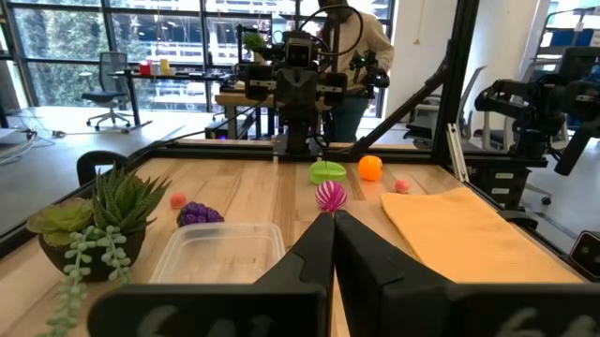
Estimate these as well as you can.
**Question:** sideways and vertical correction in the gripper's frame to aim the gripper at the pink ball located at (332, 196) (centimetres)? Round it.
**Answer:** It's 4 centimetres right and 15 centimetres down in the gripper's frame.

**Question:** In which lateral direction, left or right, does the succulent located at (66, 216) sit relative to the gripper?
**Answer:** Left, no doubt.

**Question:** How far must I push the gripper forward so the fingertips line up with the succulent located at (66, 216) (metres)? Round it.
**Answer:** Still 0.19 metres.

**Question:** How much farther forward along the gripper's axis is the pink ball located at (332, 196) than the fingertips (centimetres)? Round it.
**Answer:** Roughly 36 centimetres ahead of the tips.

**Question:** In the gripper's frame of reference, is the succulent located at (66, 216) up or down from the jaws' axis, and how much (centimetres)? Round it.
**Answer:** For the arm to point straight at the succulent located at (66, 216), its up/down shift in gripper coordinates is 10 centimetres down.

